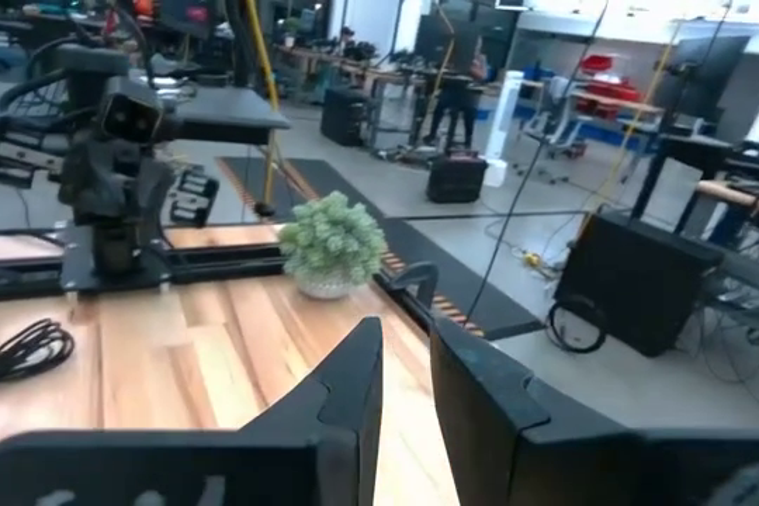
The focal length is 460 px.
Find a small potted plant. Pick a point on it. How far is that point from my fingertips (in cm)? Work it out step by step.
Where the fingertips would meet: pixel (411, 333), depth: about 10.9 cm
Small potted plant: pixel (331, 246), depth: about 58.1 cm
Ahead = object depth - fingertip depth = 58.1 - 10.9 = 47.2 cm
Right of the fingertips: about -5.7 cm
Down from the fingertips: about -3.0 cm
Distance = sqrt(ahead^2 + right^2 + down^2) = sqrt(47.2^2 + (-5.7)^2 + (-3.0)^2) = 47.6 cm
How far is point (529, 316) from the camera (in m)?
2.345
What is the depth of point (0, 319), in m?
0.508
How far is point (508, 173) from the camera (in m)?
4.852
